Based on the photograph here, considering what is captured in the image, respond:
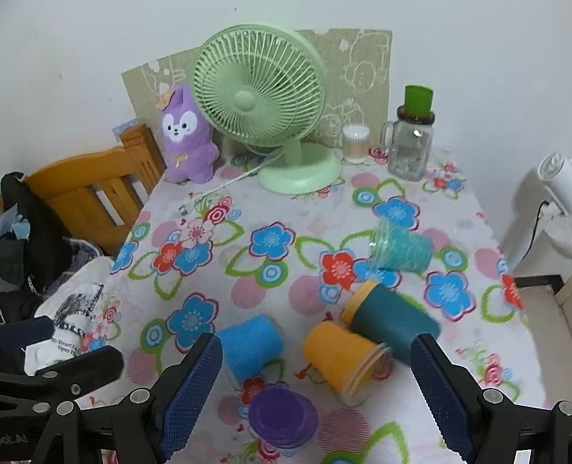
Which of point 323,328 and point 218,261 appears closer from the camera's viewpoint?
point 323,328

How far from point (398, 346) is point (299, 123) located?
0.335m

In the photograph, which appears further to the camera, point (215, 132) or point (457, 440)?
point (215, 132)

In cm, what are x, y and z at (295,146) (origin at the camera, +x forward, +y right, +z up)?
(54.7, 1.7, 16.9)

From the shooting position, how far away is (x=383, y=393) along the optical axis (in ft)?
0.919

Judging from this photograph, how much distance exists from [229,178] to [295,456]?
1.779ft

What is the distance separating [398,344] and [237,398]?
204 mm

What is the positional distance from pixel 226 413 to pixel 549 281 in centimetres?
157.4

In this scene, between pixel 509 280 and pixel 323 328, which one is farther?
pixel 509 280

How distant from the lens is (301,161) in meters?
0.579

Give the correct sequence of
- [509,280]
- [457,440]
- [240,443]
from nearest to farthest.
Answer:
[457,440], [240,443], [509,280]

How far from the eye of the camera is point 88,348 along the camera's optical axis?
0.374m

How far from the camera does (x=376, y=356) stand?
25.6cm

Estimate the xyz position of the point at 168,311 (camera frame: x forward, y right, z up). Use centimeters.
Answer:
(40.5, -18.5, -11.9)

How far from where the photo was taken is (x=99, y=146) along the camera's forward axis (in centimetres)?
67.3

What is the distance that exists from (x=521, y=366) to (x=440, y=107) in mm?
555

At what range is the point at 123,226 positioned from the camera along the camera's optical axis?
2.855ft

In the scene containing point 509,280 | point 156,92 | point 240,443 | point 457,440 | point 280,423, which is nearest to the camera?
point 457,440

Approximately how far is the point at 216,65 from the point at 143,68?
0.333 meters

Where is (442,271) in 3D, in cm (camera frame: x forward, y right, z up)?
(38.0, 23.3, -5.6)

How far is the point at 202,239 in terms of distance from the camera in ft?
1.649

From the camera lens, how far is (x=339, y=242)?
45.0cm

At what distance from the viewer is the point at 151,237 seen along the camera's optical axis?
53.2cm
